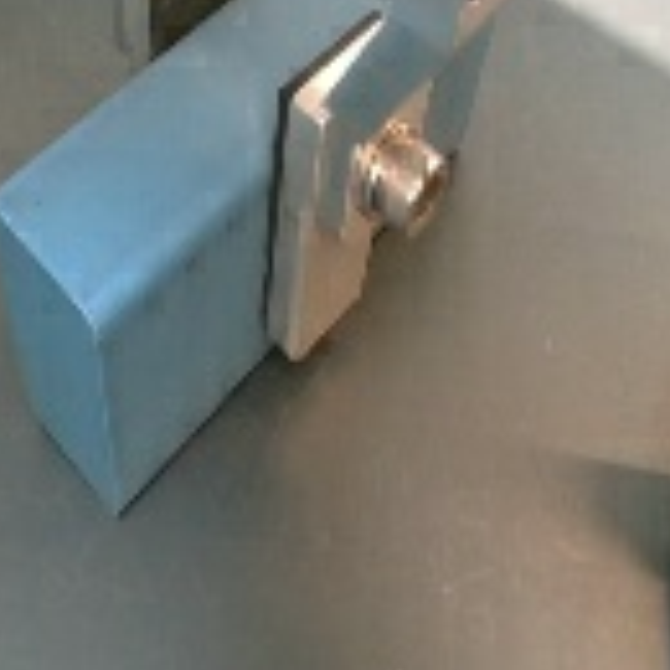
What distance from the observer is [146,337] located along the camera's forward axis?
125mm

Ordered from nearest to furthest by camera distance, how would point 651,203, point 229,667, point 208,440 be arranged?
point 229,667 → point 208,440 → point 651,203

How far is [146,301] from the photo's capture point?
0.122 metres

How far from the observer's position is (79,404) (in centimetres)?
13.0

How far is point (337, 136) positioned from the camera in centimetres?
12.8

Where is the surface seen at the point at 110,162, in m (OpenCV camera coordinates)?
(-0.036, -0.021, 0.127)

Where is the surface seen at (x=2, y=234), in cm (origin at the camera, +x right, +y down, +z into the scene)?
(-5.2, -1.2, 12.1)

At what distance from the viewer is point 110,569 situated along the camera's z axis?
12.7 cm

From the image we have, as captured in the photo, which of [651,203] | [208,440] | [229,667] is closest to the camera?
[229,667]

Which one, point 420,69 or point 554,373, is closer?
point 420,69

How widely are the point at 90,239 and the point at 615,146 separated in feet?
0.401

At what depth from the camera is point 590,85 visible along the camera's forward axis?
20.2 cm

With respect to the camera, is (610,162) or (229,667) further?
(610,162)

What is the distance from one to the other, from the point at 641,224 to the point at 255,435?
0.089 m

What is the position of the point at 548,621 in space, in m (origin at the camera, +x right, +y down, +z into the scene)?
(0.033, 0.033, 0.130)

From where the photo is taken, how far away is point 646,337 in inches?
6.40

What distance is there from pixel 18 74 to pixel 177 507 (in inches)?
4.12

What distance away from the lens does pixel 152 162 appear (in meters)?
0.128

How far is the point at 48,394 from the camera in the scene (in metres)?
0.137

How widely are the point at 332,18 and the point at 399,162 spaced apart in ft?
0.107

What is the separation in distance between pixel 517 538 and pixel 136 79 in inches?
3.37
